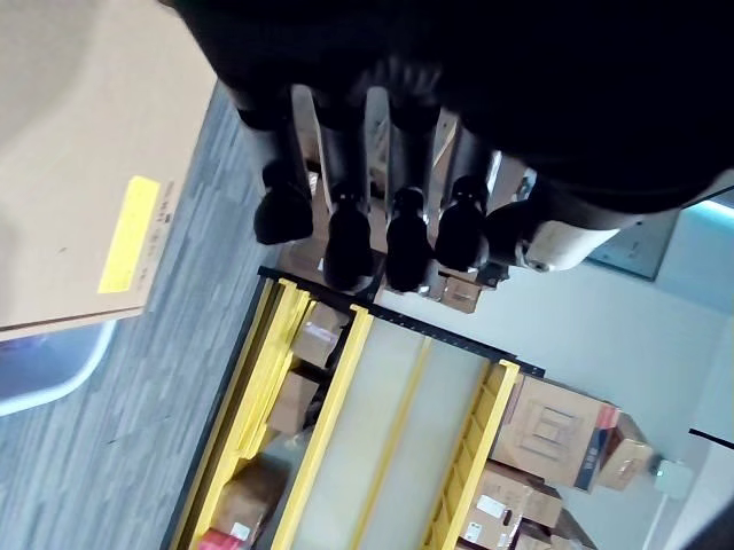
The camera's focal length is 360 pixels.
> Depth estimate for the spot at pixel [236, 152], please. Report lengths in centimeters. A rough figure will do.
112 cm
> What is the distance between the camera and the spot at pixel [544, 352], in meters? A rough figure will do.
1.88 m
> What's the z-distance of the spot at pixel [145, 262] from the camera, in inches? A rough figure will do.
14 in
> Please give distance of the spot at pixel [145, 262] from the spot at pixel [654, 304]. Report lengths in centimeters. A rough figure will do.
223 cm
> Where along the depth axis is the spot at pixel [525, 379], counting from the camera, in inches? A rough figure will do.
64 in
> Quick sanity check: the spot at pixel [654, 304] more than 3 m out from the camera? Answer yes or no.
no
